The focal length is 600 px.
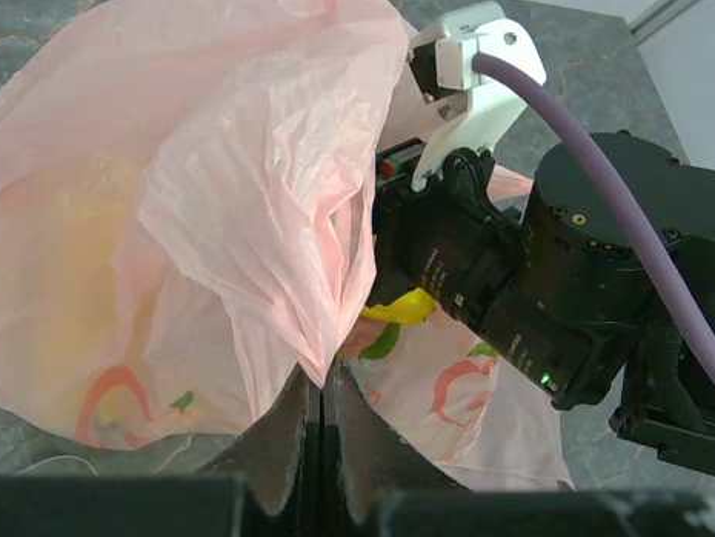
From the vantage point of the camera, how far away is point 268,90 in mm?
139

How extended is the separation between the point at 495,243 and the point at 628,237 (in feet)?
0.290

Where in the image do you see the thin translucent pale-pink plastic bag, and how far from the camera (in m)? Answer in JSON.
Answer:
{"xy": [183, 231], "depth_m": 0.135}

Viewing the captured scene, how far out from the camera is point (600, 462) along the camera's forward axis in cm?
57.1

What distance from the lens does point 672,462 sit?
0.849 feet

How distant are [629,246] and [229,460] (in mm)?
165

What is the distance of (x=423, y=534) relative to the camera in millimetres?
32

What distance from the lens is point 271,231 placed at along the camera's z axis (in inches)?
5.14

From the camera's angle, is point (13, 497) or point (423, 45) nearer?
point (13, 497)

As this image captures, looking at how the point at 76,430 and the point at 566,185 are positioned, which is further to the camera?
the point at 76,430

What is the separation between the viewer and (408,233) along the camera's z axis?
304mm

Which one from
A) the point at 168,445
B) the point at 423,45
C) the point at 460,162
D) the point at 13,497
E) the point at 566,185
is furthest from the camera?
the point at 168,445

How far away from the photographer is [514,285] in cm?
27.3

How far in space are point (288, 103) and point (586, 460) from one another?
0.527m

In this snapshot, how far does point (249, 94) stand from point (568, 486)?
0.490 metres

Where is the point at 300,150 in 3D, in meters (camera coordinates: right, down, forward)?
(-0.013, -0.027, 0.138)

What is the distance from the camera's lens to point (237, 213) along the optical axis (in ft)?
0.436

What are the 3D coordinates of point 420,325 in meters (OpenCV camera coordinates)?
(0.042, 0.038, 0.403)
